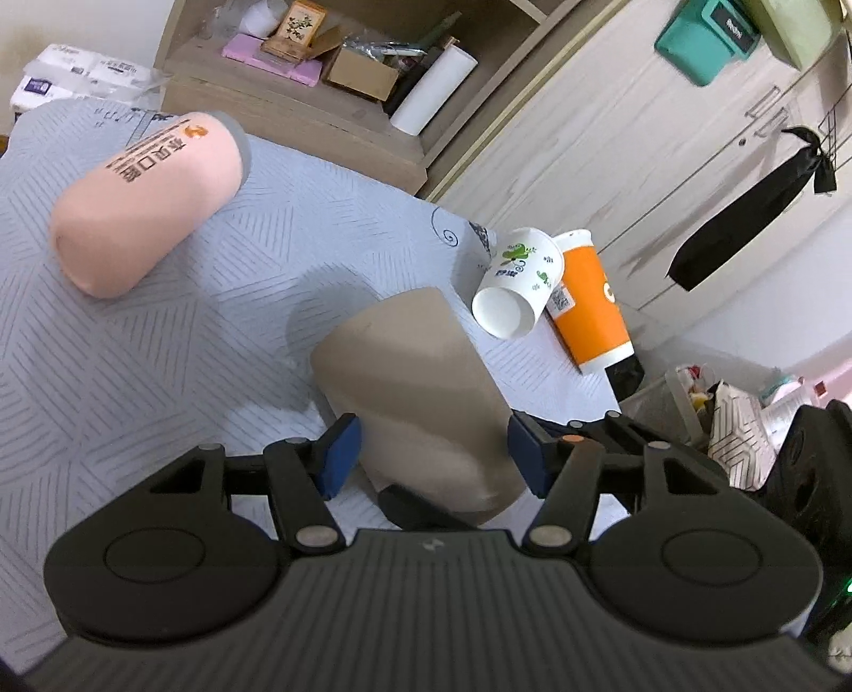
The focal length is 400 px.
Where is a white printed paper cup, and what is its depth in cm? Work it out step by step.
Location: (527, 265)
Edges: (487, 271), (549, 295)
Apparent span = √((549 − 487)² + (295 − 271)²) = 66 px
Physical span ≈ 5.4 cm
Distance = focal length × physical span / apparent span = 400 × 5.4 / 66 = 32.7 cm
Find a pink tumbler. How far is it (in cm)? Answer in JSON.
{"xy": [122, 217], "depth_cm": 12.6}
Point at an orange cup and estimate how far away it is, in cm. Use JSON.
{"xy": [584, 311], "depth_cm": 37.0}
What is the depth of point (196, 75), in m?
0.416
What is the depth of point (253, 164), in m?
0.261
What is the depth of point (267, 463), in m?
0.087
